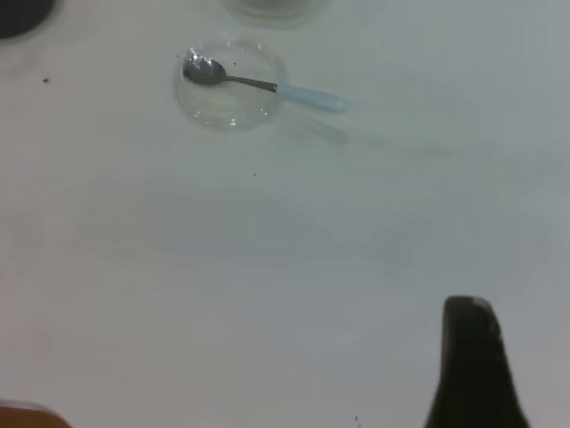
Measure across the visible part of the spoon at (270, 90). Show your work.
Physical size: about 13.0 cm
Edge pixels: (182, 64), (341, 112)
Size in pixels = sqrt((341 - 182)^2 + (112 - 64)^2) = 166 px
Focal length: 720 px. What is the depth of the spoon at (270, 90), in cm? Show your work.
Distance = focal length * physical size / size in pixels = 720 * 13.0 / 166 = 56.4 cm
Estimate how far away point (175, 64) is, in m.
0.567
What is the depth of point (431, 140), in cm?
54.3
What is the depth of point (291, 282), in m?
0.480
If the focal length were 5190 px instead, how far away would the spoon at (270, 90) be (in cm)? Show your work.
Distance = focal length * physical size / size in pixels = 5190 * 13.0 / 166 = 406.4 cm
